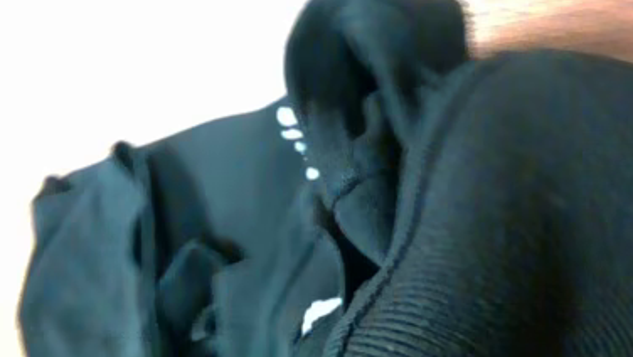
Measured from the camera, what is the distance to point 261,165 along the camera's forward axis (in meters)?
0.284

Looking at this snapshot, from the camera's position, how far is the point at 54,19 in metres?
0.415

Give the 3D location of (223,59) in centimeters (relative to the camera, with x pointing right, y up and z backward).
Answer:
(-5.0, 6.4, -30.4)

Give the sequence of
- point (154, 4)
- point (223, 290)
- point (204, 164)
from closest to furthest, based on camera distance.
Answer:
point (223, 290)
point (204, 164)
point (154, 4)

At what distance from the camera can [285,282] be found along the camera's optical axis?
0.879 ft

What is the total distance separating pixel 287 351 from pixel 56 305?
187mm

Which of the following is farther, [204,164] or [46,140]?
[46,140]

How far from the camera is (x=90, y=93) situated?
1.278ft

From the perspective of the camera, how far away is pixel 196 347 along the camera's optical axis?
0.311 metres

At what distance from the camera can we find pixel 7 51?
18.35 inches

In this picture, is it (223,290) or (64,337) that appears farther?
(64,337)

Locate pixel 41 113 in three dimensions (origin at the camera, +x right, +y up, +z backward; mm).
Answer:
(-209, 49, -436)

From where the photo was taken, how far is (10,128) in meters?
0.470

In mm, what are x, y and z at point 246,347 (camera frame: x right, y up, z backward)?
(-35, -87, -282)

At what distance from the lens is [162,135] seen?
0.341 m

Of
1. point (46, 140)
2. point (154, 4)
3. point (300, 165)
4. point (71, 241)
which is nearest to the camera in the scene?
point (300, 165)

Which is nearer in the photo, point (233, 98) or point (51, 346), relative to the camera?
point (233, 98)

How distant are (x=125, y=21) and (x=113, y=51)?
23 mm

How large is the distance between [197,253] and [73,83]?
0.181 meters

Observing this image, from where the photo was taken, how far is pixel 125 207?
13.25 inches

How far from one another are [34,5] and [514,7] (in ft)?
1.226

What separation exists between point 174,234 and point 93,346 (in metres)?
0.095
